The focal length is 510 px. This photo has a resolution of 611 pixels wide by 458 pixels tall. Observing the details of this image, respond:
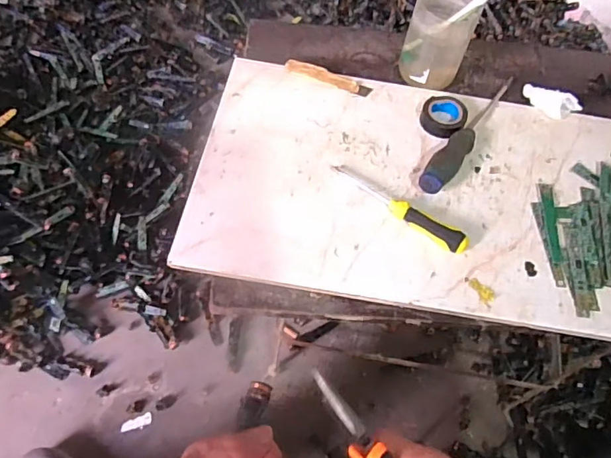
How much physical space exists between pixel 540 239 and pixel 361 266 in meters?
0.193

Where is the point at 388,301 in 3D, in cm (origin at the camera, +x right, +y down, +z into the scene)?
(7.8, 6.8, 48.2)

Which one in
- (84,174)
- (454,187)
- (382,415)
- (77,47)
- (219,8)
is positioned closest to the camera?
(454,187)

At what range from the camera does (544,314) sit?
19.08 inches

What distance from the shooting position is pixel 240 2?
1316mm

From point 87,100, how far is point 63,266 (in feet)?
1.230

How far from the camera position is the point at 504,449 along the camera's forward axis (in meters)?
0.827

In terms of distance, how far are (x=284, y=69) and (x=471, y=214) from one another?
274 millimetres

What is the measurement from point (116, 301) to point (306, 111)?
1.699ft

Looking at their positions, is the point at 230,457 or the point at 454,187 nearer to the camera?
the point at 230,457

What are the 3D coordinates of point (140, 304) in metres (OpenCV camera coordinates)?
(-0.286, 0.130, 0.889)

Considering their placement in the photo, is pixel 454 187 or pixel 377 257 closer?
pixel 377 257

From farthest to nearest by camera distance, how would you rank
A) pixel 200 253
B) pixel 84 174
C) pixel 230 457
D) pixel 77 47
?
pixel 77 47 → pixel 84 174 → pixel 200 253 → pixel 230 457

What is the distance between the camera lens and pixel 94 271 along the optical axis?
88.2cm

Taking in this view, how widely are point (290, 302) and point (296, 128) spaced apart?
0.674 ft

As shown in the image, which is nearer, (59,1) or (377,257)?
(377,257)

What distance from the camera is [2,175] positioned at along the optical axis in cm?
85.3

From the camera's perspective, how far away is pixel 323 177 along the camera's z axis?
1.775 feet

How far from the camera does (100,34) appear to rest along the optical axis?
3.960 feet

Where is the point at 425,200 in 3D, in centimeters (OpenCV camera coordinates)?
(12.7, -3.0, 54.3)

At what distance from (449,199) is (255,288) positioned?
0.749 ft

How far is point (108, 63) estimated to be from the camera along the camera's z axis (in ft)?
3.779

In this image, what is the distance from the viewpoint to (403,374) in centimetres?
87.7
